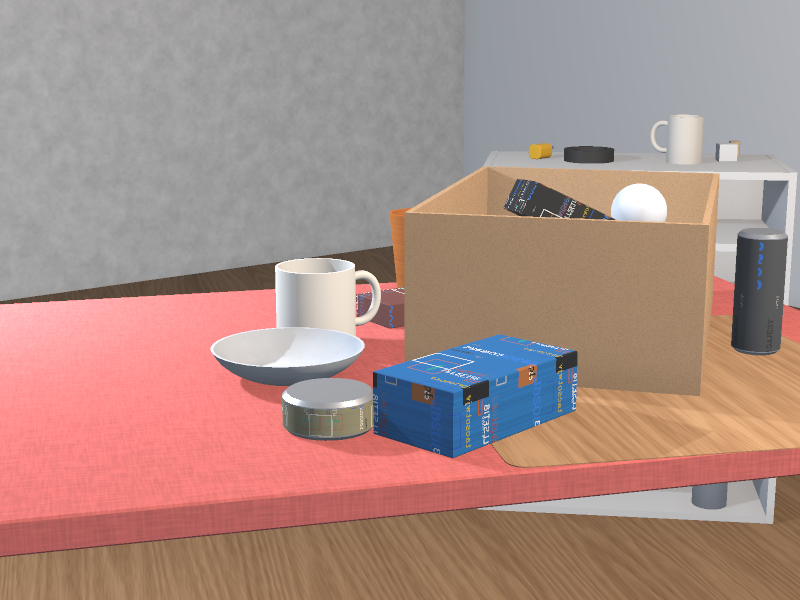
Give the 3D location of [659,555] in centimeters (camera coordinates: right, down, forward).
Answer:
(48.4, 47.7, 235.5)

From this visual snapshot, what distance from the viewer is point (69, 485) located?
1011 mm

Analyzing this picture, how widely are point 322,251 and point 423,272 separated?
12.989 feet

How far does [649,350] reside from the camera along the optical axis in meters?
1.241

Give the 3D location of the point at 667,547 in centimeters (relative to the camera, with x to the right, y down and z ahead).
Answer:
(50.7, 46.9, 239.0)

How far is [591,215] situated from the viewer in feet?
4.467

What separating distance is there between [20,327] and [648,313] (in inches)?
29.65

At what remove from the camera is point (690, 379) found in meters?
1.237

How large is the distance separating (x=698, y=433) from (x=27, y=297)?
371.0cm

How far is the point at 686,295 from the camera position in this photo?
1220 mm

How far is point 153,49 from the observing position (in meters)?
4.608

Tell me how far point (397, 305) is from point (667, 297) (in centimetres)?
38.4

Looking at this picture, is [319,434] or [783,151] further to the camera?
[783,151]

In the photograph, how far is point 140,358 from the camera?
1.379 metres

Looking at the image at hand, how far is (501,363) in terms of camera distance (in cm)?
113.9

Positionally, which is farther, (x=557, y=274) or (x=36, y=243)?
(x=36, y=243)

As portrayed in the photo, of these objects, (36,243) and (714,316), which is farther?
(36,243)
